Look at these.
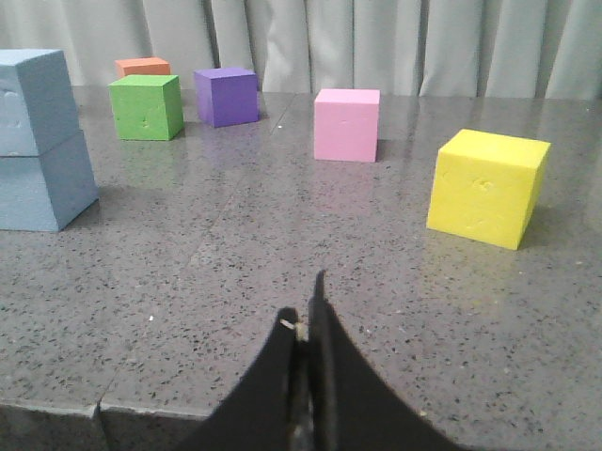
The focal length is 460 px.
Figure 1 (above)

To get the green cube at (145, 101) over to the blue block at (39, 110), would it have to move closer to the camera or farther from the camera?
closer
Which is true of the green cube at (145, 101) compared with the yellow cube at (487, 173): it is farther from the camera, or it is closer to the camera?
farther
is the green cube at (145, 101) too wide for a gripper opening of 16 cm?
no
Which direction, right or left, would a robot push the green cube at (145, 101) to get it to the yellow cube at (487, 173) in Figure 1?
right
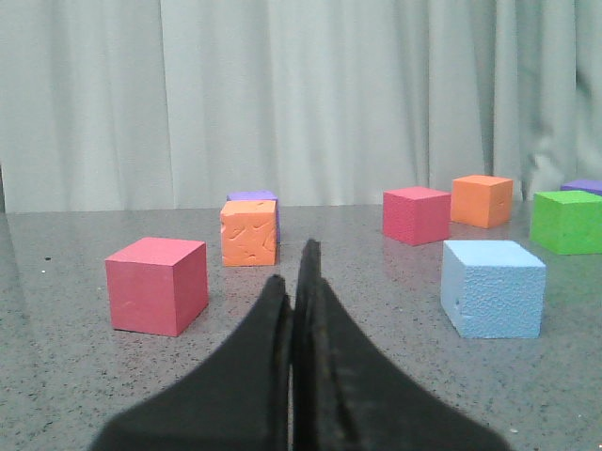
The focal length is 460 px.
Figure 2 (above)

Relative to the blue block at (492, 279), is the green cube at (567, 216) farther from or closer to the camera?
farther
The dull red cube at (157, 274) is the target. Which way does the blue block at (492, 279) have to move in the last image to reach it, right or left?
left
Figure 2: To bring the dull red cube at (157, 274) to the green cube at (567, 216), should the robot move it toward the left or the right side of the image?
right
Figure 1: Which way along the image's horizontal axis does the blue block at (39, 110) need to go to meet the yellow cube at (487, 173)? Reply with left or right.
right
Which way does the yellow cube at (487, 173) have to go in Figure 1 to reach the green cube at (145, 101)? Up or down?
up
